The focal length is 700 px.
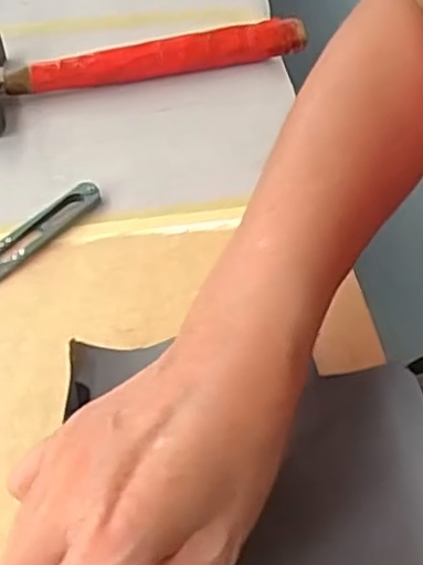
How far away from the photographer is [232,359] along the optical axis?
0.842 ft

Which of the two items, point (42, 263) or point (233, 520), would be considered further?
point (42, 263)

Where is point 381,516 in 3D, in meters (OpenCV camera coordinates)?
(0.072, 0.100, 0.303)

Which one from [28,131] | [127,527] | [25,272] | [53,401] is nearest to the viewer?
[127,527]

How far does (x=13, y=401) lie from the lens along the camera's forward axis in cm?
34.2

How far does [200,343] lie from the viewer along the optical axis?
266 mm

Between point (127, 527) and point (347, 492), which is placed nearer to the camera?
point (127, 527)

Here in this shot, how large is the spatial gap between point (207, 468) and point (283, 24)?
0.37 meters

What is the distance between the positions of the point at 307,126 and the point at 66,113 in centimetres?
21.8

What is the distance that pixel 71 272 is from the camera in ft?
1.28

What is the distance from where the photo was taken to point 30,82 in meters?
0.48

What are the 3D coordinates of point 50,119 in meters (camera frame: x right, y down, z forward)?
(-0.111, -0.112, 0.472)

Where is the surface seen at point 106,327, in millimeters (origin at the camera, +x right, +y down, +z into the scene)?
(-55, 24, 367)

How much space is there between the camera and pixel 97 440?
0.25 meters

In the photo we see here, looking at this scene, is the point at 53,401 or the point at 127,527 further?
the point at 53,401

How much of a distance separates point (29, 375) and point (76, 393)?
3.3 centimetres

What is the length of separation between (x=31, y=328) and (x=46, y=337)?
1.0cm

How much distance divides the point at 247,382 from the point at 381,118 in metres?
0.14

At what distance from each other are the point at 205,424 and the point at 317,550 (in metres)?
0.10

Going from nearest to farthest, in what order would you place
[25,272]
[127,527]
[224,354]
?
[127,527] → [224,354] → [25,272]

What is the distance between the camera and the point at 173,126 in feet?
1.54

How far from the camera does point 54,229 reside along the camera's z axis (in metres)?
0.41

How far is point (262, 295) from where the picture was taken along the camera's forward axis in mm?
268
